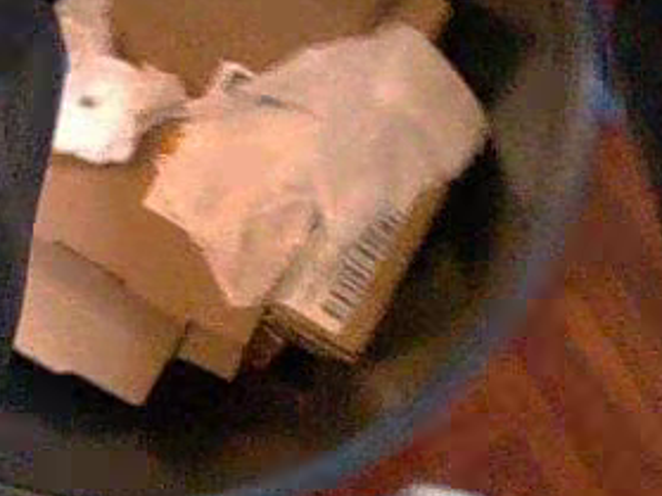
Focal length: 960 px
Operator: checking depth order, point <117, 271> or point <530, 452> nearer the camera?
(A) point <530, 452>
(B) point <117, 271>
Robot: (B) point <117, 271>
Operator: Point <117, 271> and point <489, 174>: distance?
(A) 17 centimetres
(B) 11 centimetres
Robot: (A) 17 centimetres
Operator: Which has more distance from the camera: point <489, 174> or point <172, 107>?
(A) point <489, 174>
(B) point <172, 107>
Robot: (B) point <172, 107>
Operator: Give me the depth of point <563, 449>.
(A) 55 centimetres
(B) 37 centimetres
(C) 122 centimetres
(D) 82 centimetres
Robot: (A) 55 centimetres
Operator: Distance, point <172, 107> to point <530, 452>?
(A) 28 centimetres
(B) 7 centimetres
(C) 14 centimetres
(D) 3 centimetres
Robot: (A) 28 centimetres
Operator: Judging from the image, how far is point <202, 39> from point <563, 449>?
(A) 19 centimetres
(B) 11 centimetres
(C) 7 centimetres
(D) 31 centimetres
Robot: (D) 31 centimetres
